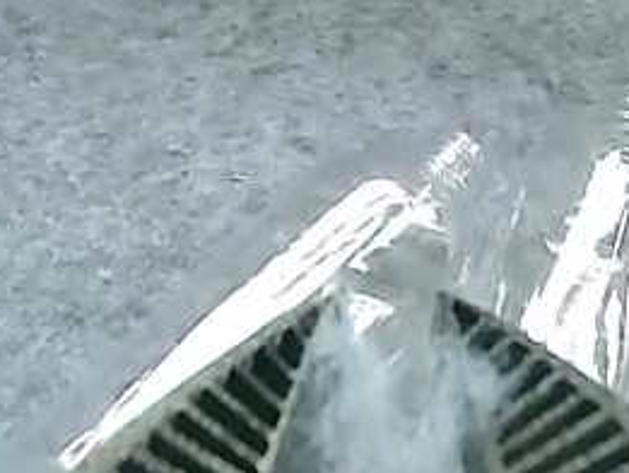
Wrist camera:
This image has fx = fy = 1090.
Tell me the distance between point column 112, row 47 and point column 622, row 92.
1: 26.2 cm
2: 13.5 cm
2
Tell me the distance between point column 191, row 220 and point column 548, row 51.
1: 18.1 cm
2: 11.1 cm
2
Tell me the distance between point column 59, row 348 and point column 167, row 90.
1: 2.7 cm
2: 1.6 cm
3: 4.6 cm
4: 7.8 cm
4
